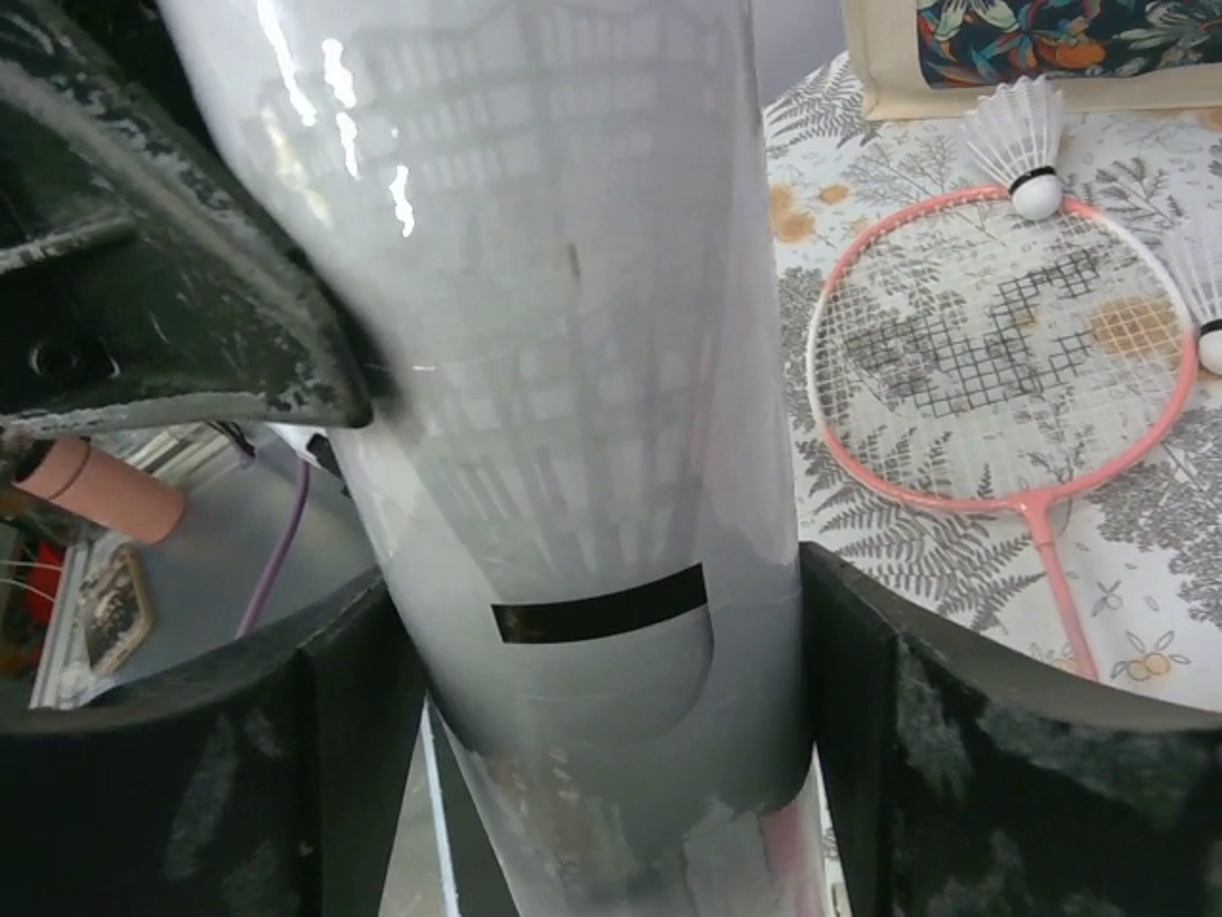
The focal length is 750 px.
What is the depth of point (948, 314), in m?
0.464
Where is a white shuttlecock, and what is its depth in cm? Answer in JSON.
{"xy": [1012, 132], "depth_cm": 45.0}
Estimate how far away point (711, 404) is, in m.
0.086
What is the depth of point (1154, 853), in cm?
5.3
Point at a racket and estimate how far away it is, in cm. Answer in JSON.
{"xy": [999, 358], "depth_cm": 43.2}
